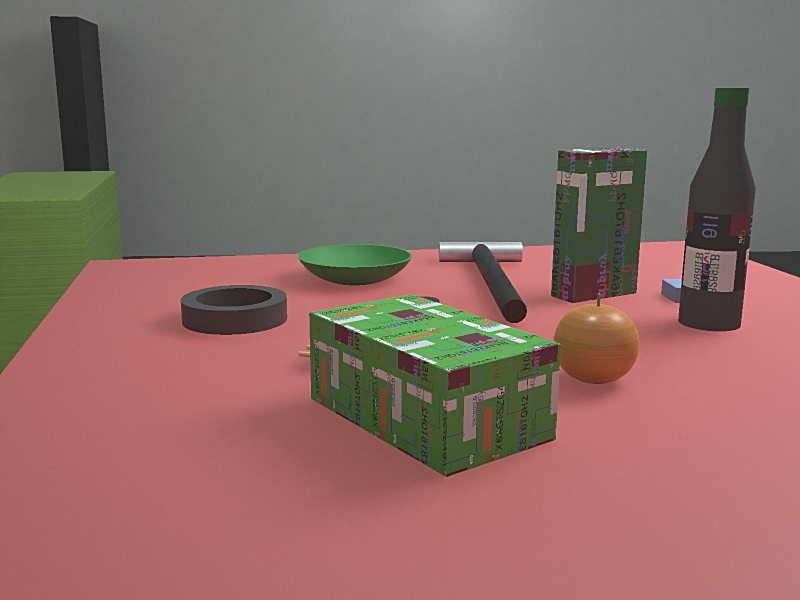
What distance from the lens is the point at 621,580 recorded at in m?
0.420

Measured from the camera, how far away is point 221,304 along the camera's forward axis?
0.899 meters

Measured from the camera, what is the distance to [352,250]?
3.615 feet

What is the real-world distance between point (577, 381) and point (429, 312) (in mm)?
148

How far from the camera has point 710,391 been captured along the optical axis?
2.216 ft

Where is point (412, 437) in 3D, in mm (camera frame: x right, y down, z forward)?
(8, 89, 550)

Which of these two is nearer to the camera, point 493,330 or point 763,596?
point 763,596

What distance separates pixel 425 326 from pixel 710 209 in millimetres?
364

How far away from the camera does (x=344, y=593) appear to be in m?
0.408

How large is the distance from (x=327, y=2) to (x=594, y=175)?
3.397m

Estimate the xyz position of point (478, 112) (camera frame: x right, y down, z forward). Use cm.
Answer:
(38.4, -91.8, 418.6)

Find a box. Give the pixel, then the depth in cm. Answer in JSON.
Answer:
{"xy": [597, 223], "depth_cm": 93.0}

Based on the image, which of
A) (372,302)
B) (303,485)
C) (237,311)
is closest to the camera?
(303,485)

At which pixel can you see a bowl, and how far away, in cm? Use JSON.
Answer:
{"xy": [355, 259], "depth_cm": 109.6}

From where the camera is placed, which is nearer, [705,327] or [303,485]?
[303,485]

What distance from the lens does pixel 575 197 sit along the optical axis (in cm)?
91.3

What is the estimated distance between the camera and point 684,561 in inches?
17.20

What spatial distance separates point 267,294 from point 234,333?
0.263 ft

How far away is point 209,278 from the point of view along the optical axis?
1.049 metres
